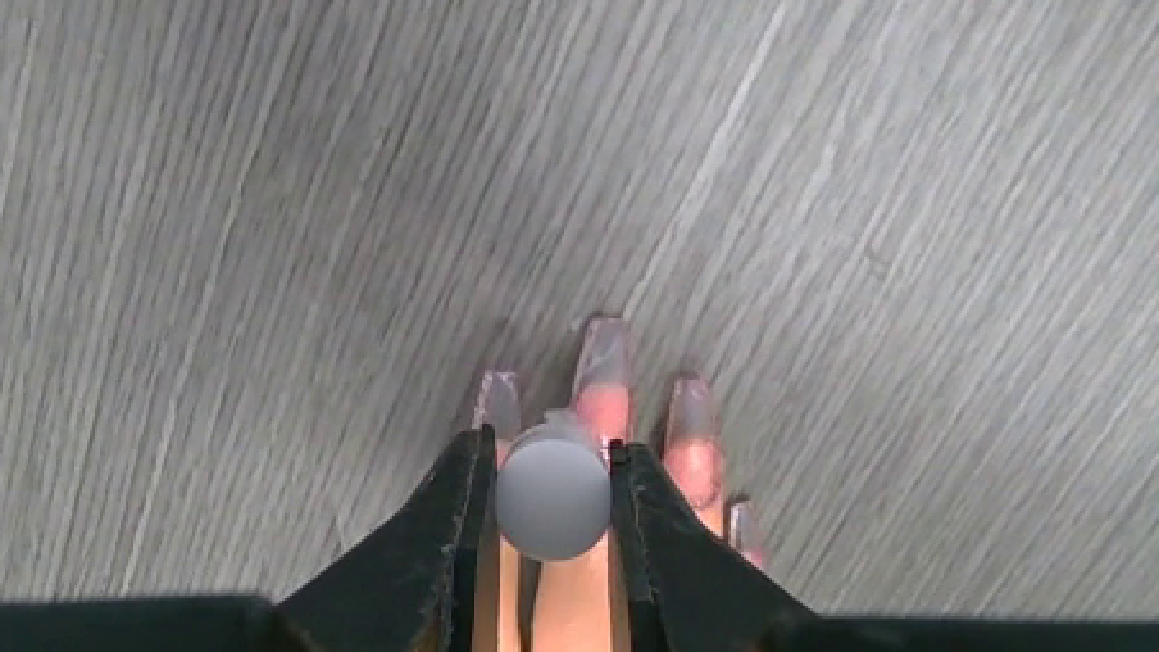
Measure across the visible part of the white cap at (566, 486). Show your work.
Physical span ~ 1.4 cm
Edge pixels: (498, 486), (608, 486)
Apparent span = 608 - 498 = 110 px
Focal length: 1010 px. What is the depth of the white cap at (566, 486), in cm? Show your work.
Distance = focal length * physical span / apparent span = 1010 * 1.4 / 110 = 12.9 cm
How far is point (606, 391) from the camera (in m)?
0.18
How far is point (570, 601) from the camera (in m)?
0.18
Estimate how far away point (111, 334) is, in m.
0.18
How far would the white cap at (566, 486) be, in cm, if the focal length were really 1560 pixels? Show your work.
Distance = focal length * physical span / apparent span = 1560 * 1.4 / 110 = 19.9 cm
